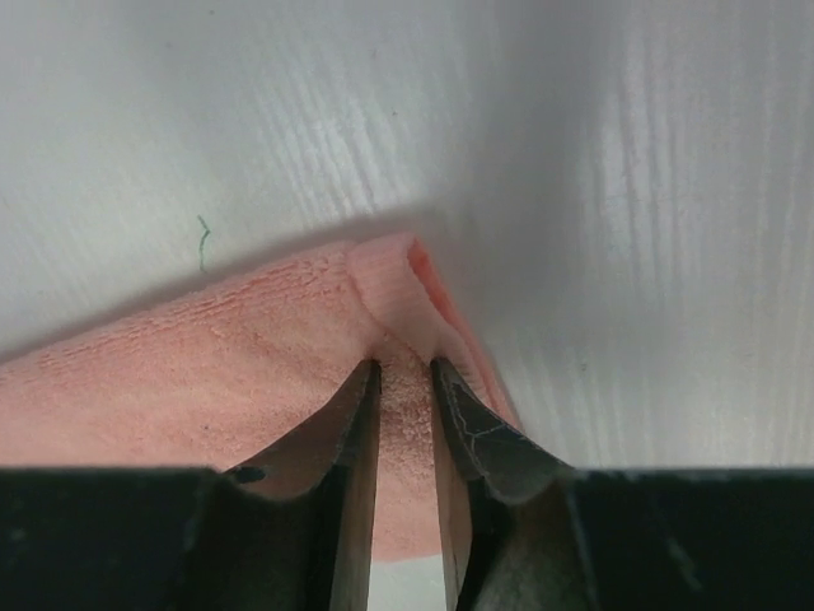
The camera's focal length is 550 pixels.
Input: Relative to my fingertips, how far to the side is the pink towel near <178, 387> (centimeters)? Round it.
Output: It comes to 7 centimeters to the left.
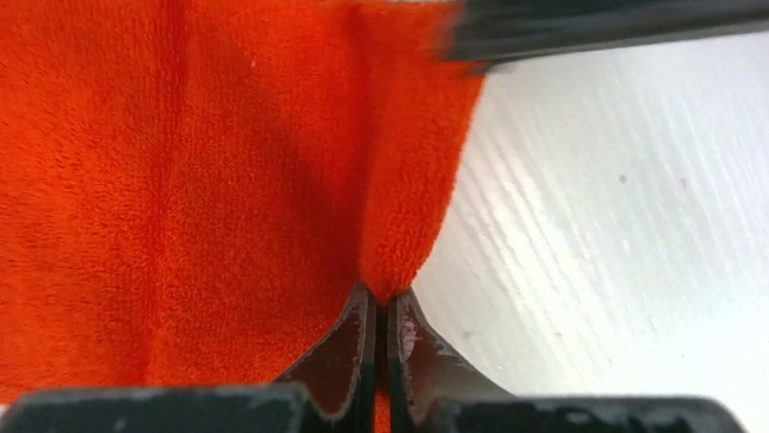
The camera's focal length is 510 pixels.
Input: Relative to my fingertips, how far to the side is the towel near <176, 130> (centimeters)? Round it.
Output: It comes to 6 centimeters to the left.
